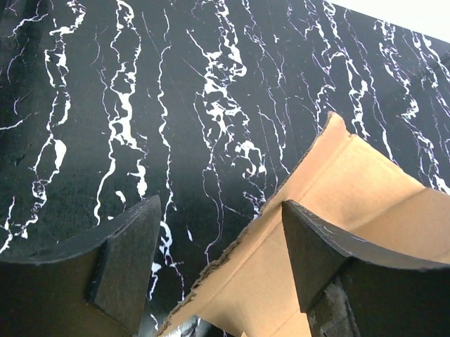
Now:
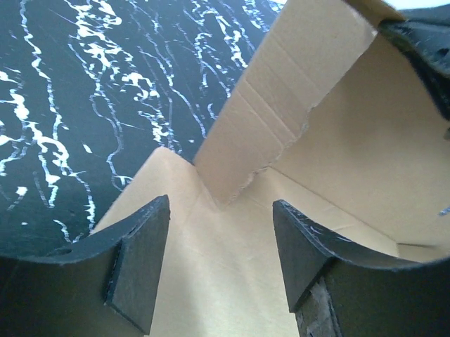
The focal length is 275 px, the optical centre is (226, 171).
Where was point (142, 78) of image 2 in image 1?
[254, 149]
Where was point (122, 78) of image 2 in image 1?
[235, 148]
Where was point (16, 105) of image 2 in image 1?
[139, 179]
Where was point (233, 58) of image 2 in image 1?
[353, 121]
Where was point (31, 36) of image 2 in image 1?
[162, 93]
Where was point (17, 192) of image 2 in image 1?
hidden
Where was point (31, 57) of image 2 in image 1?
[160, 120]
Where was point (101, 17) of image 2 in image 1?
[228, 67]
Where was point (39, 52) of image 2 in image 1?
[166, 114]
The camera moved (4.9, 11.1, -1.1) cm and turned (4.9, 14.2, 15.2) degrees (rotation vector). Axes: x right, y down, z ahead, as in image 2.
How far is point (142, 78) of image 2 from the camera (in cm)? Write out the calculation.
Match in image 1: (254, 149)
Lens distortion: small
Corrected for the turn = (254, 149) rotated by (-4.9, -14.2, -15.2) degrees = (183, 175)
Shift in y = 175 - 78 = 97 px
Pixels from centre = 175 - 171 = 4 px
Depth = (focal length * move down - pixels from centre * move ahead) / shift = (275 * 11.1 - 4 * (-1.1)) / 97 = (3052.5 - (-4.4)) / 97 = 3056.9 / 97 = 31.5 cm
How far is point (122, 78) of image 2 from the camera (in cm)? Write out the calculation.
Match in image 1: (235, 148)
Lens distortion: small
Corrected for the turn = (235, 148) rotated by (-4.9, -14.2, -15.2) degrees = (163, 179)
Shift in y = 179 - 78 = 101 px
Pixels from centre = 179 - 171 = 8 px
Depth = (focal length * move down - pixels from centre * move ahead) / shift = (275 * 11.1 - 8 * (-1.1)) / 101 = (3052.5 - (-8.8)) / 101 = 3061.3 / 101 = 30.3 cm
